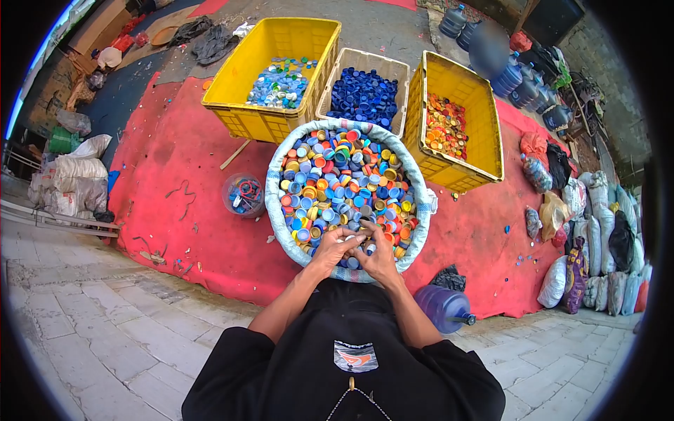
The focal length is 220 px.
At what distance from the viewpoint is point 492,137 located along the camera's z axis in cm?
76.2

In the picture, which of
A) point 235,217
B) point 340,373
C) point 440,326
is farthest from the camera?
point 235,217

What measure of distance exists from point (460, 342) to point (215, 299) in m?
1.460

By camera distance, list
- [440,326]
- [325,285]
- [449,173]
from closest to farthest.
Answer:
1. [325,285]
2. [449,173]
3. [440,326]

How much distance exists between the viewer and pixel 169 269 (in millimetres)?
1267

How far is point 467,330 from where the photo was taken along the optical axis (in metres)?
1.043

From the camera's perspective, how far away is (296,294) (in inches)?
16.13

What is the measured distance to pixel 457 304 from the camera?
0.936 meters

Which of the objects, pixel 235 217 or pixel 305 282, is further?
pixel 235 217

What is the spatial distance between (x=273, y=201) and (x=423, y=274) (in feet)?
3.873

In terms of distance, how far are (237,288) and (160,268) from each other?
700 millimetres

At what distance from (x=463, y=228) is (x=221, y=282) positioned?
1775 millimetres

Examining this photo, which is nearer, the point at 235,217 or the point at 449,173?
the point at 449,173

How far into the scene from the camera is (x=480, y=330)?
3.254 ft

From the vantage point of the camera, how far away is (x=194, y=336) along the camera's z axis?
0.646 metres

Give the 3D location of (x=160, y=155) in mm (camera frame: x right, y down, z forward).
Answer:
(-1373, -453, 1303)

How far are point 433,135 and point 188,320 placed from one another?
1.496 metres

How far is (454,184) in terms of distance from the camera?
35.18 inches

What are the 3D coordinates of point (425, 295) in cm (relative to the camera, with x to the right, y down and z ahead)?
(58.0, 51.2, 114.9)

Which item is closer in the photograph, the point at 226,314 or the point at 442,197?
the point at 226,314

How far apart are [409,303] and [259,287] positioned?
3.852 feet

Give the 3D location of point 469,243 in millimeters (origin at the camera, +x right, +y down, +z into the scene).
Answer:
(1058, 243, 1369)

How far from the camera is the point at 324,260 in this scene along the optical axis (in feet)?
1.412
